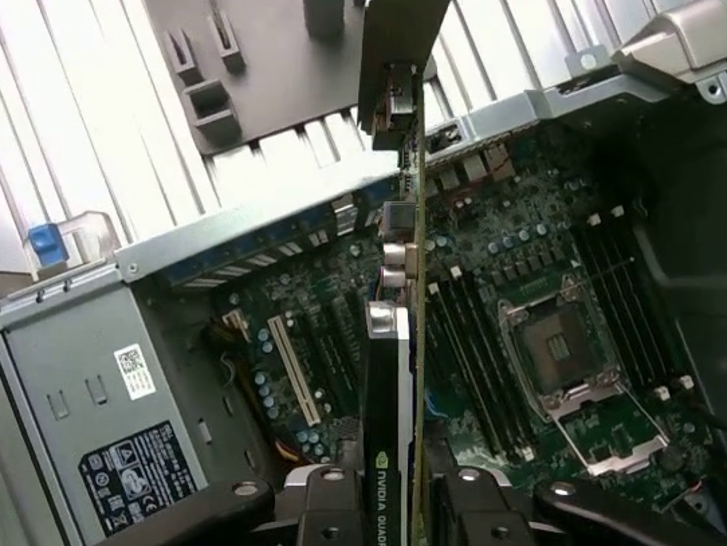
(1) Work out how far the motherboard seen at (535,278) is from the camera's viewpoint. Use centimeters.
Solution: 41.8 centimeters
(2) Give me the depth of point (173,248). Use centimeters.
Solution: 26.0 centimeters
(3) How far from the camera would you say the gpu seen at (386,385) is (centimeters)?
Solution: 13.2 centimeters
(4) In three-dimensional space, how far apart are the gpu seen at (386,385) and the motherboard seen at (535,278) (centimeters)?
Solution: 31.5 centimeters
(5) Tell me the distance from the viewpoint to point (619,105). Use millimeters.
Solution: 314 millimeters
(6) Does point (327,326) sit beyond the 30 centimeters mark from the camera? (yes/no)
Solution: Yes
